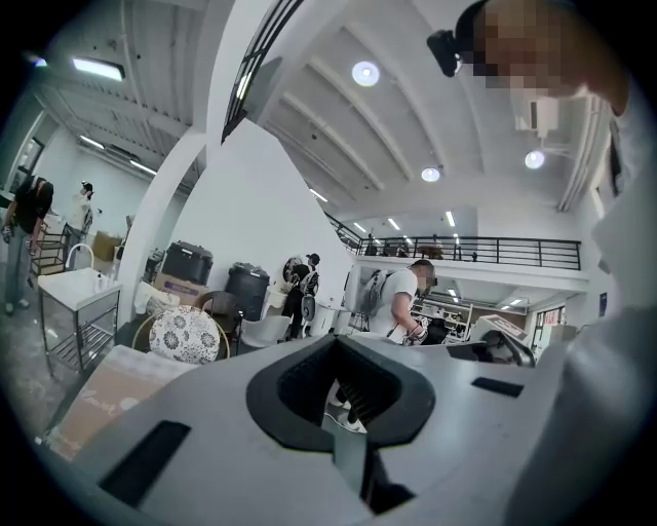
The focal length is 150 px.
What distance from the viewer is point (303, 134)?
4722 millimetres

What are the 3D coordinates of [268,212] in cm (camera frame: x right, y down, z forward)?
(-114.7, -90.9, 266.6)

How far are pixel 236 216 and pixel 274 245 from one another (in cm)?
84.2

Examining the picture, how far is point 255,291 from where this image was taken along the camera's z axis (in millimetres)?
1947

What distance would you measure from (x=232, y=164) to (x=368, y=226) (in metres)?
7.043

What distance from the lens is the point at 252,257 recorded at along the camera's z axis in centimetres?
251.5

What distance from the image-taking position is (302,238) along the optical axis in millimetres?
3206

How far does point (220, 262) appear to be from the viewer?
7.079ft

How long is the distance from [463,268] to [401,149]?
4439 millimetres

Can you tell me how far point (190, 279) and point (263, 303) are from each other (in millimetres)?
1031

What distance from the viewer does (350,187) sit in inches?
278.42

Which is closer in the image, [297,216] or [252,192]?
[252,192]

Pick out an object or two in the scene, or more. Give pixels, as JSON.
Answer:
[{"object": "table", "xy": [103, 395]}]

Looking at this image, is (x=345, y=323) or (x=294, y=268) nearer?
(x=294, y=268)

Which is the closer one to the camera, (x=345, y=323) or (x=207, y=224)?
(x=207, y=224)

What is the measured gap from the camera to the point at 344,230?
6452 millimetres

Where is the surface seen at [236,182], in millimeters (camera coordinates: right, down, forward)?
(-1601, -1347, 2235)

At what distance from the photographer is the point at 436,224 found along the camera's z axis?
21.321 feet
